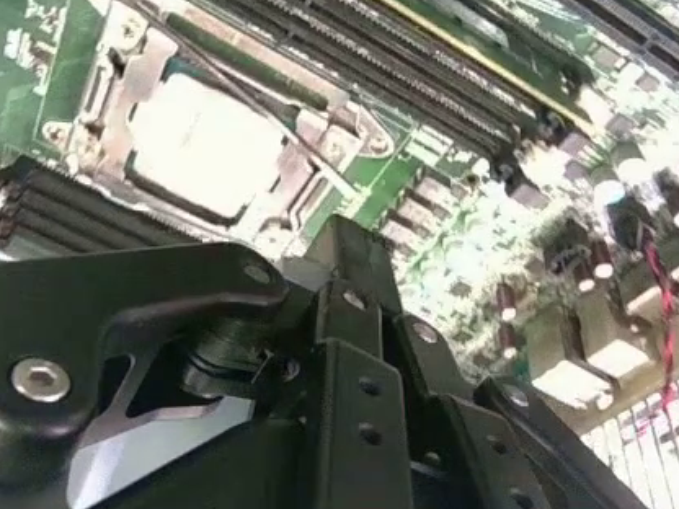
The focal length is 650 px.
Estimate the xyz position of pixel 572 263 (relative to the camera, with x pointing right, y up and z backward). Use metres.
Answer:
(0.078, -0.003, -0.221)

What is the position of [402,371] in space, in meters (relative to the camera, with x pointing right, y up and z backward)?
(0.011, -0.021, -0.117)

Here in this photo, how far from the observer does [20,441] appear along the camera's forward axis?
0.065m

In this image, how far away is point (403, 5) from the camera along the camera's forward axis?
0.149 m

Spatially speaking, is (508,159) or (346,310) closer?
(346,310)

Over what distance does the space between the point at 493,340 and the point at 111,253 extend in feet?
0.645

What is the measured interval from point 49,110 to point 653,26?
0.182 metres

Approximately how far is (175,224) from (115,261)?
0.478ft

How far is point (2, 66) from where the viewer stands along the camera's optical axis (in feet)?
0.669

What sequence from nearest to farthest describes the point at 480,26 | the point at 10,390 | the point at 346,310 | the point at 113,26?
the point at 10,390, the point at 346,310, the point at 480,26, the point at 113,26

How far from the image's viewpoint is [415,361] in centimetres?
11.7

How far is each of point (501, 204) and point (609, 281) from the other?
0.051 meters

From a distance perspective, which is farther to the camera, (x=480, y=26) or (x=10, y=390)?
(x=480, y=26)

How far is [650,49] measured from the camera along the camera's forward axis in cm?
17.2

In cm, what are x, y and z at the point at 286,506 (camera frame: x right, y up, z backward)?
(-0.6, -3.0, -7.5)

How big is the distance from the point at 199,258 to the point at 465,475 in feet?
0.179

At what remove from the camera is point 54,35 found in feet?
0.641

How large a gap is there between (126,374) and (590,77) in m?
0.148

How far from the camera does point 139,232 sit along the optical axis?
0.799 ft

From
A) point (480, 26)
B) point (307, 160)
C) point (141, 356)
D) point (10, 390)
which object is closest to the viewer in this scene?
point (10, 390)

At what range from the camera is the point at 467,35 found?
15.6cm

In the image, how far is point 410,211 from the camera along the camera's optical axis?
0.217 m

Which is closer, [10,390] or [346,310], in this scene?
[10,390]
